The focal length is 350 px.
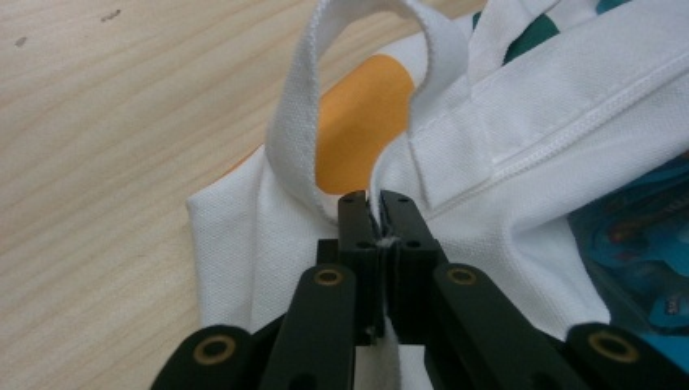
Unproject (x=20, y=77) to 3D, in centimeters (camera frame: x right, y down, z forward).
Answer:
(-12.1, -4.4, 13.1)

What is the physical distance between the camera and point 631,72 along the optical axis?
4.86 inches

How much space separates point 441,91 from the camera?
0.13 metres

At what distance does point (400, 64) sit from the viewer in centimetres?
14.7

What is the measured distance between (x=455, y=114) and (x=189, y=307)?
119 mm

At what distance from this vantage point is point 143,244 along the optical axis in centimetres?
12.3

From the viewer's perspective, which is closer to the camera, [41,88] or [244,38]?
[41,88]

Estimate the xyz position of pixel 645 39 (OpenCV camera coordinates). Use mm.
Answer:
(110, -57, 128)

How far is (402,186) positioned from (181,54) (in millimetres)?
110

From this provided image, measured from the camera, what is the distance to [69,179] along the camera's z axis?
124 millimetres

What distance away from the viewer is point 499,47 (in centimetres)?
16.3

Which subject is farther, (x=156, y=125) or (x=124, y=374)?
(x=156, y=125)

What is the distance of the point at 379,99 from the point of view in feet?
0.46

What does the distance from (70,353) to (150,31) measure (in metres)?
0.13

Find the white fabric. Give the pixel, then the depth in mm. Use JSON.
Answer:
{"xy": [489, 186], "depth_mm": 123}

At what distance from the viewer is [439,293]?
67 millimetres

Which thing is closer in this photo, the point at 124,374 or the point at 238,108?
the point at 124,374

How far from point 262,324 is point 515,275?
73mm
